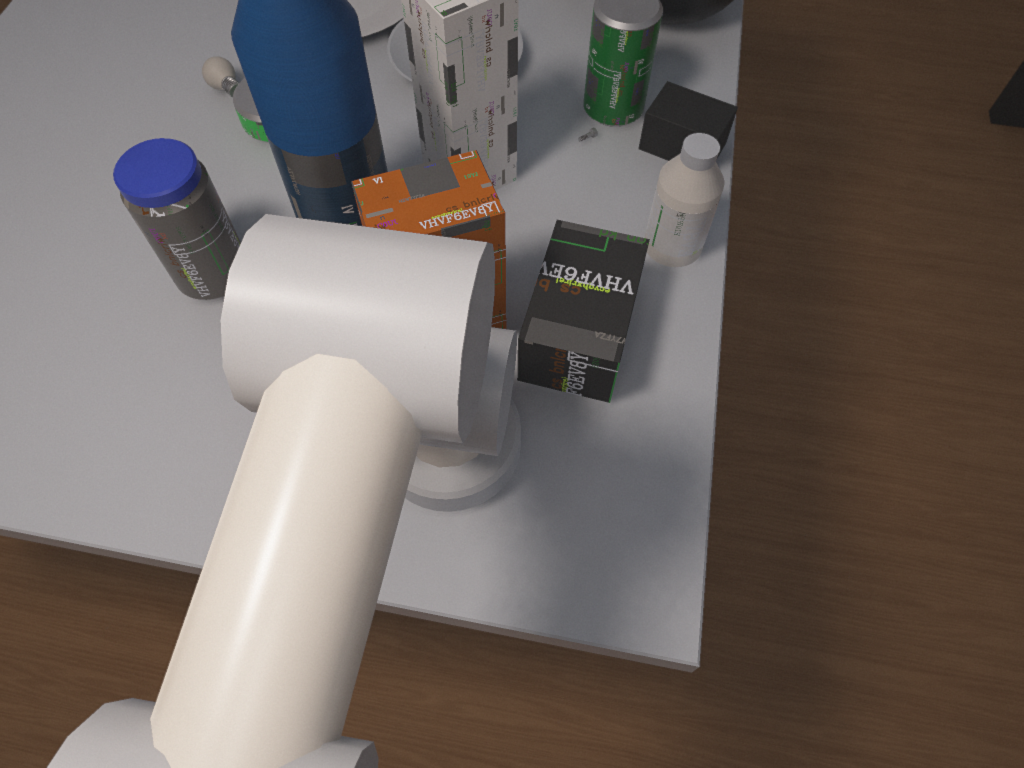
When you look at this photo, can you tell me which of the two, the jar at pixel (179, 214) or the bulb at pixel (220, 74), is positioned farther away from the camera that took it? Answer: the bulb
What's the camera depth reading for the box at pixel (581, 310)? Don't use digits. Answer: sixty-one centimetres
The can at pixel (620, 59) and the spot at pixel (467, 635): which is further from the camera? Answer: the spot at pixel (467, 635)
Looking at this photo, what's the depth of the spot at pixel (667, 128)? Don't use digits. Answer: seventy-five centimetres
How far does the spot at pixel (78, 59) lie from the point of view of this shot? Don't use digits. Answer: eighty-six centimetres
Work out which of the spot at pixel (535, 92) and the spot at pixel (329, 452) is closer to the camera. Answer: the spot at pixel (329, 452)
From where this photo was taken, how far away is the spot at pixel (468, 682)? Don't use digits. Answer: one hundred twenty-six centimetres
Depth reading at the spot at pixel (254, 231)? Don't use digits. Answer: thirty-one centimetres
